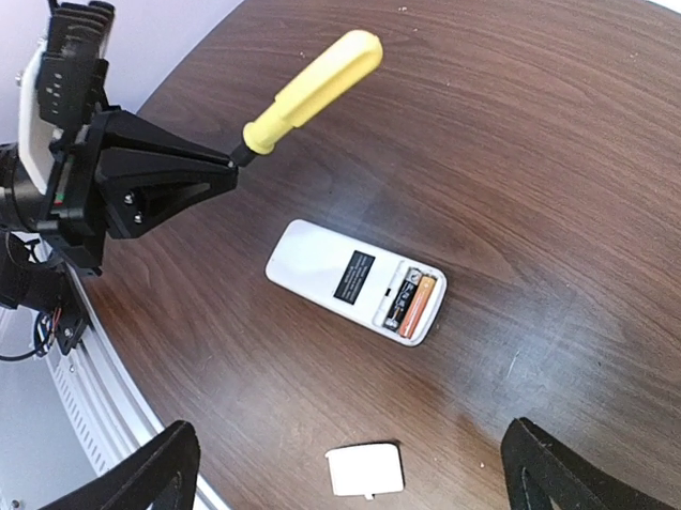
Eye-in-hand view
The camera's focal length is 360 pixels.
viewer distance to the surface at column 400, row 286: 241 mm.
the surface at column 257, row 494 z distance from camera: 232 mm.
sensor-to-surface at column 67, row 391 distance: 346 mm.
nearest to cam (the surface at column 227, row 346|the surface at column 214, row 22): The surface at column 227, row 346.
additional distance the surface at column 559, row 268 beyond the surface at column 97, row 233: 64 mm.
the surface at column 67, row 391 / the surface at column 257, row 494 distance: 302 mm.
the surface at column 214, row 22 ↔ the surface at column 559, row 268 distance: 696 mm.
